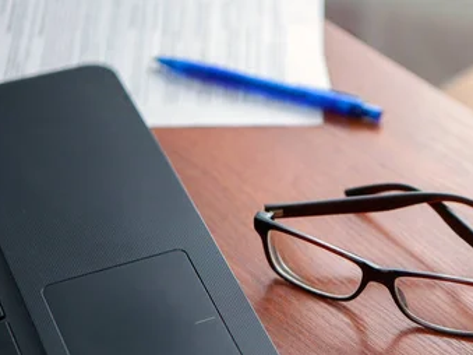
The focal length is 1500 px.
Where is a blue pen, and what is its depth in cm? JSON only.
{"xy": [276, 90], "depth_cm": 82.4}
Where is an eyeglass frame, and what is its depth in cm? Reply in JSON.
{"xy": [391, 276], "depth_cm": 71.1}
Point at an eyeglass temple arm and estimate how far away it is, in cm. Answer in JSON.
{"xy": [389, 204], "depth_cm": 74.2}
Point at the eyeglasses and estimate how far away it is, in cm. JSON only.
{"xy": [401, 284], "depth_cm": 72.8}
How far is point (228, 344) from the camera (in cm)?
66.4
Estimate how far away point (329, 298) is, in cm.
71.6
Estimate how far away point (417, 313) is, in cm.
71.4
